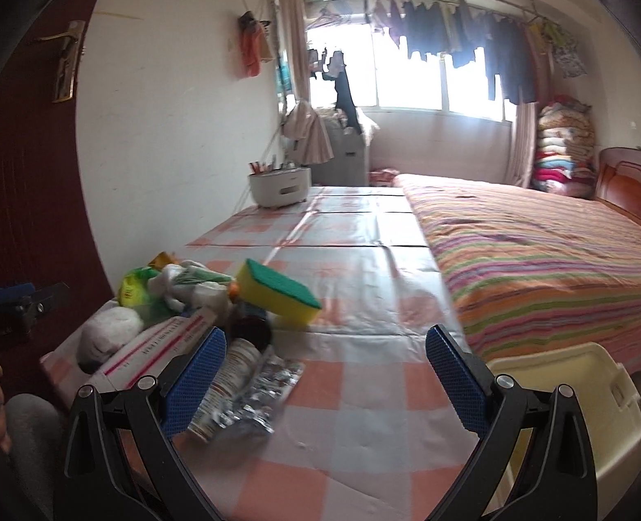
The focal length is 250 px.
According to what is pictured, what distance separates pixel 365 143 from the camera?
6.502ft

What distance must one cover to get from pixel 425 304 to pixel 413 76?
112.28 inches

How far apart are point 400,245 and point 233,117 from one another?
104.6 centimetres

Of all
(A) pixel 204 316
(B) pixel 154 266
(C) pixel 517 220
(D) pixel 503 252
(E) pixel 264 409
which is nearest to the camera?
(E) pixel 264 409

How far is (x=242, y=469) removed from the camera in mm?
129

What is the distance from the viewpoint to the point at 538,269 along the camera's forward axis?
329 millimetres

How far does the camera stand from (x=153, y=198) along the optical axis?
65.9cm

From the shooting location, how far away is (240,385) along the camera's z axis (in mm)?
189

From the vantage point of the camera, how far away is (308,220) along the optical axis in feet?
2.17

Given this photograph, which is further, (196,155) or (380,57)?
(380,57)

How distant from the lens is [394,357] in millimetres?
228

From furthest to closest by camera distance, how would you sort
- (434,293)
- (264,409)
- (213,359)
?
(434,293) → (264,409) → (213,359)

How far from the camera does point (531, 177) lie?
6.113ft

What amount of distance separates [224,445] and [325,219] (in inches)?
22.77

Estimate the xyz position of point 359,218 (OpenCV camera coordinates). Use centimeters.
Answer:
(10.3, -10.9, 64.9)

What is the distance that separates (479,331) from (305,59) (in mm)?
2011

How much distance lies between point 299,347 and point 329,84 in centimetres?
224.5

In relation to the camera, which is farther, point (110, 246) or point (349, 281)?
point (110, 246)

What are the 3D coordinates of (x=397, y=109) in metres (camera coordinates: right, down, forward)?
(0.815, -1.623, 2.260)

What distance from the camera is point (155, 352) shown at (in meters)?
0.18

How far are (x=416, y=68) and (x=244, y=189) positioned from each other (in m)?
2.37

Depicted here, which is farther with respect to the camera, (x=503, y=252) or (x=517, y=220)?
(x=517, y=220)

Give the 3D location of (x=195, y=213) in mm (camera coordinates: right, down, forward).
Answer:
(-484, -181, 880)
